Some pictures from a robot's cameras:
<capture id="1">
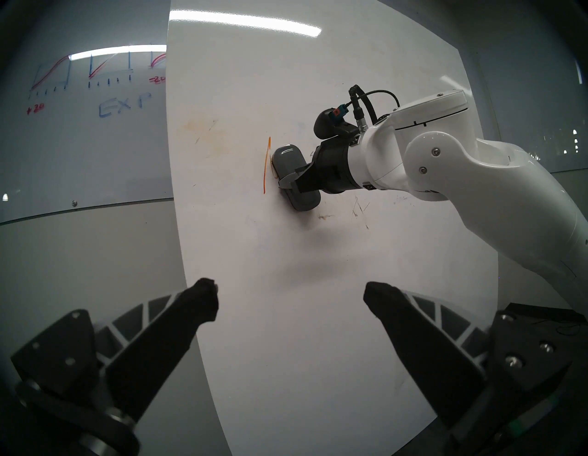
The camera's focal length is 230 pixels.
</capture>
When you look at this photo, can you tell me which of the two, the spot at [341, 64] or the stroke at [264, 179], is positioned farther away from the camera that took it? the spot at [341, 64]
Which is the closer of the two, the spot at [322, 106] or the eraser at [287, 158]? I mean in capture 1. the eraser at [287, 158]
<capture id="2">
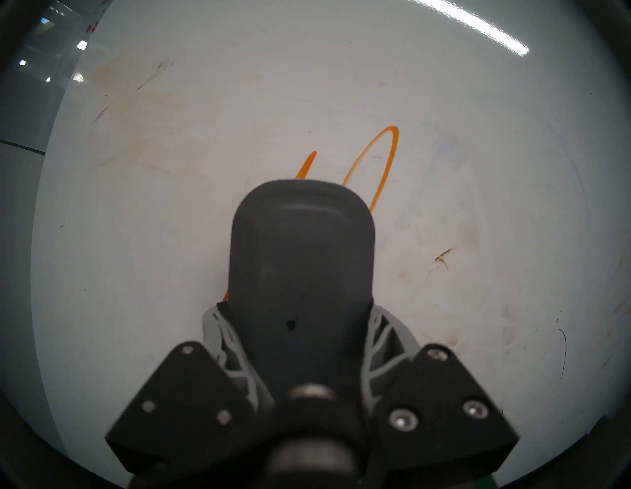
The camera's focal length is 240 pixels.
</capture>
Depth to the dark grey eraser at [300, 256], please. 8.9 cm
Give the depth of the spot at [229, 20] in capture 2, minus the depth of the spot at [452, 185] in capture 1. -6.8 cm
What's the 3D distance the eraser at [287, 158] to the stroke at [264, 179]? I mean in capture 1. 5.6 cm
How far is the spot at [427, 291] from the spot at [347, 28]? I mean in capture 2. 15.7 cm
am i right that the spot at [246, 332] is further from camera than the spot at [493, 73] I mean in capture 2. no
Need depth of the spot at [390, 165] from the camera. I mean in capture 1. 25.5 cm
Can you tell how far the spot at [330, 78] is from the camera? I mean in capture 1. 47.7 cm
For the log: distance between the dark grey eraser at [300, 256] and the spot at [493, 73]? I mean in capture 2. 16.4 cm
